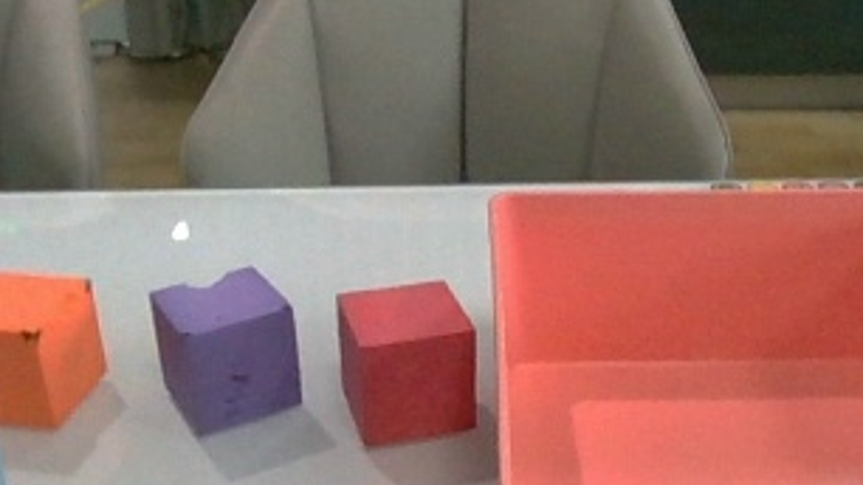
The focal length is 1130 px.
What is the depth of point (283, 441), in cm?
58.9
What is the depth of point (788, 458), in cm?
56.3
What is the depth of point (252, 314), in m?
0.575
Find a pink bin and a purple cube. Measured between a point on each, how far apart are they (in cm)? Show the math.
Pink bin: at (810, 435), depth ≈ 57.9 cm
Purple cube: at (227, 336), depth ≈ 57.0 cm
Gap across the image ≈ 30.4 cm
Depth gap = 57.9 − 57.0 = 0.9 cm
Total distance = √(gap across the image² + depth gap²) = √(30.4² + 0.9²) = 30.4 cm
